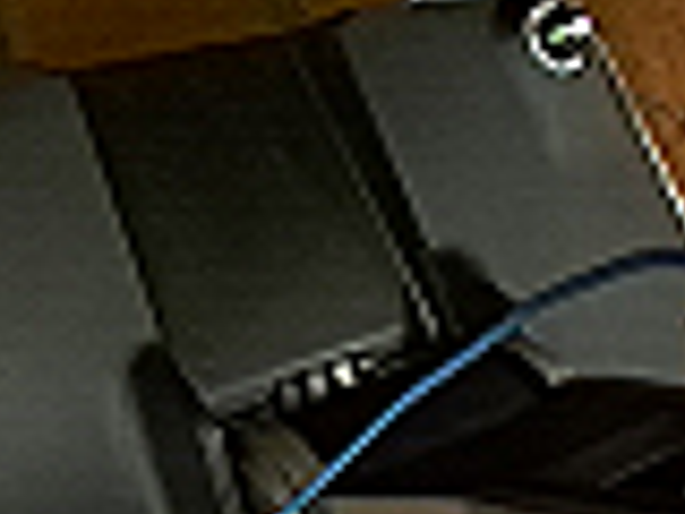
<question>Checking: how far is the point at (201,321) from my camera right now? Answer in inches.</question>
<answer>That's 18.5 inches.</answer>
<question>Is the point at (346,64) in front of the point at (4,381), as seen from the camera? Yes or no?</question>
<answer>no</answer>
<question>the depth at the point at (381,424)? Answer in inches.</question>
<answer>About 12.3 inches from the camera.</answer>
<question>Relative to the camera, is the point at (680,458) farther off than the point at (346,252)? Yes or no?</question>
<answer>no</answer>
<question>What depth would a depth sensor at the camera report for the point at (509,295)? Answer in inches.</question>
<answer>That's 21.3 inches.</answer>
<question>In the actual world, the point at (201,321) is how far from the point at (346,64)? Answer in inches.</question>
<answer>approx 8.1 inches</answer>
